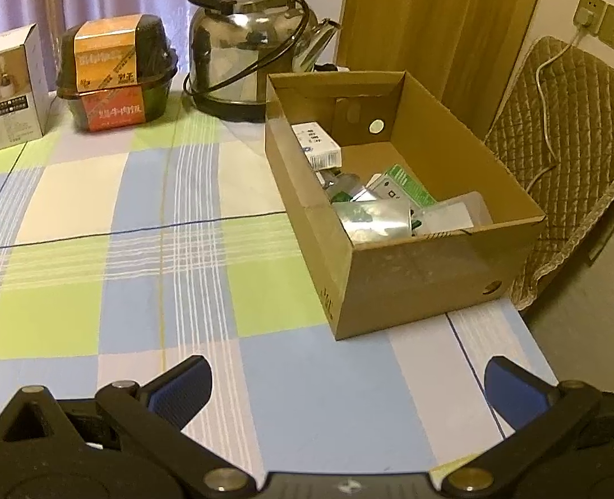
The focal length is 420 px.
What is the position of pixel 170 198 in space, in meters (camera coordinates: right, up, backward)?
(-0.182, 0.067, -0.534)

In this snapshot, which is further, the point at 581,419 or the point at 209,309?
the point at 209,309

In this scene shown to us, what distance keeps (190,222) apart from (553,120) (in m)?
0.780

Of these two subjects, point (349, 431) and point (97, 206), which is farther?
point (97, 206)

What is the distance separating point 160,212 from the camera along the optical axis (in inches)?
20.28

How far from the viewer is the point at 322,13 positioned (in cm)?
90.3

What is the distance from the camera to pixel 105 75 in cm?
55.0

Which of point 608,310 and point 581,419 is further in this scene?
point 608,310

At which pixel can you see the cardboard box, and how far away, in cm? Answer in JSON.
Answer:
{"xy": [414, 259], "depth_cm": 34.2}

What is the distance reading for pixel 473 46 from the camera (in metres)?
0.893

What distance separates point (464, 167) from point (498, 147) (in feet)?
1.909

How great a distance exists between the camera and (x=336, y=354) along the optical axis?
15.58 inches

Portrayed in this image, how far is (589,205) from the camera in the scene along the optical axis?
69.7cm

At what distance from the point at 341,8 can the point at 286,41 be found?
0.294 metres

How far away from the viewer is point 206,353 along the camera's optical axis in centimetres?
38.5

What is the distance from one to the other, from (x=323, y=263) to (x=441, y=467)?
219mm

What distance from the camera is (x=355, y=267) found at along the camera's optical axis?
0.327m

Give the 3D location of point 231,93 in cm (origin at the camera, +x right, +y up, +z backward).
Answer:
(-12.6, 25.1, -64.0)
